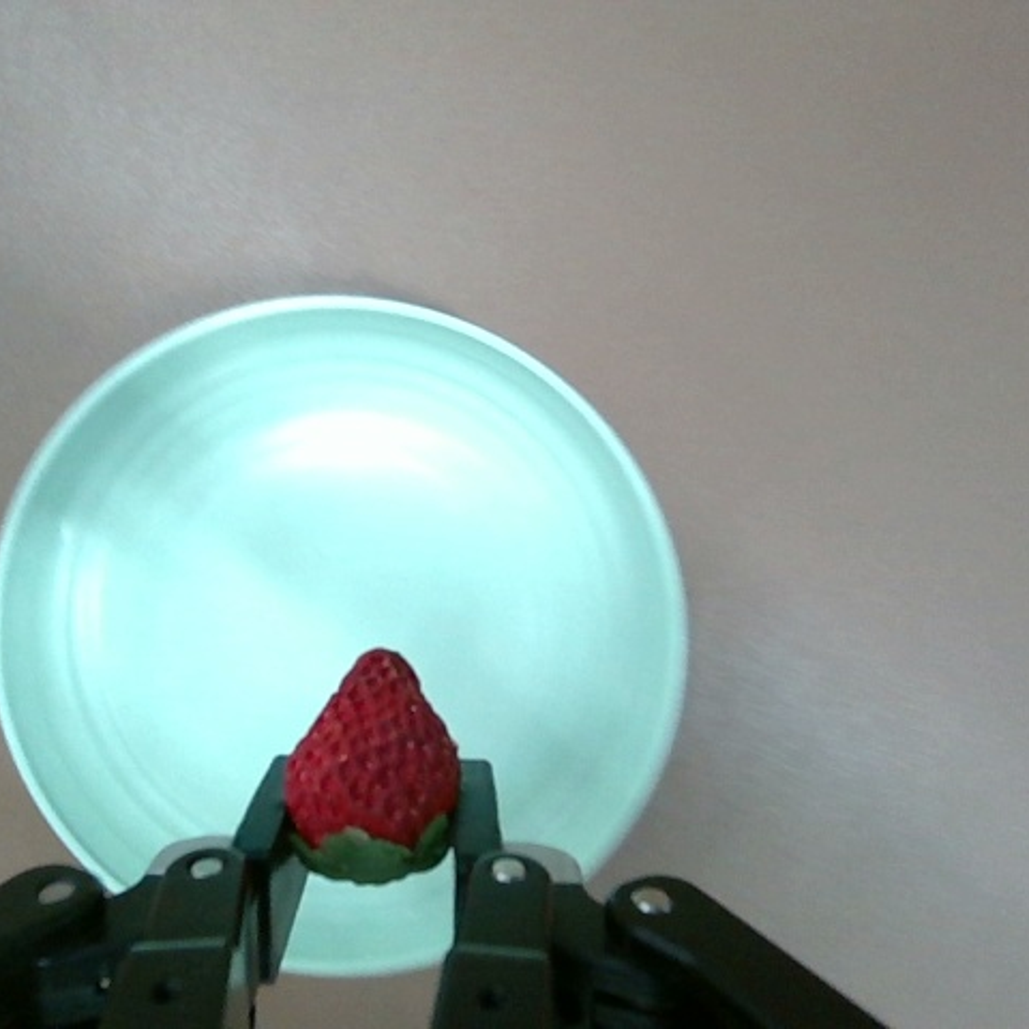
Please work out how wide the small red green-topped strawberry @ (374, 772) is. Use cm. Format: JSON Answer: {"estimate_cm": 2.9}
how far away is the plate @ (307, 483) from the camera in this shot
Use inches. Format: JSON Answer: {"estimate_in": 9.9}
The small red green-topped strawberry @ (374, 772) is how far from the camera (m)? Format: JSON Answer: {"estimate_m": 0.131}
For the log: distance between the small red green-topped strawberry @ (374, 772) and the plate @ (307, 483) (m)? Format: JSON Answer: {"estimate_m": 0.135}
